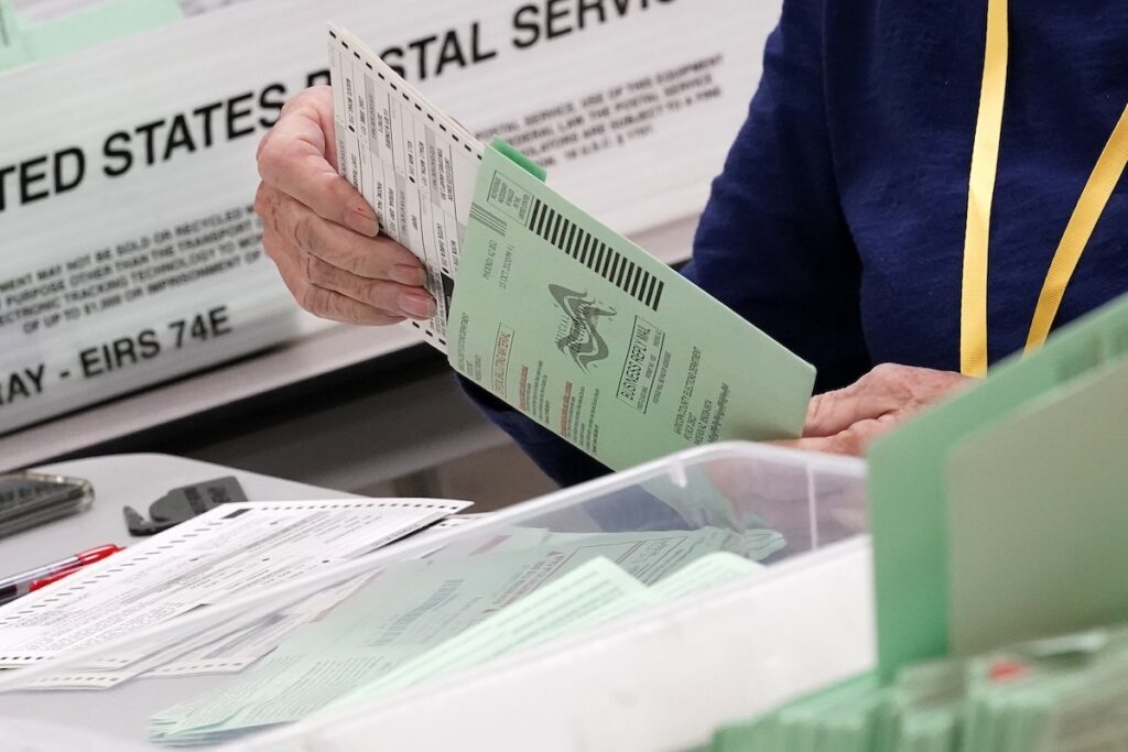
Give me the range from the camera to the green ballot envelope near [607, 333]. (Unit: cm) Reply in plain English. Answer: The depth is 97.9 cm.
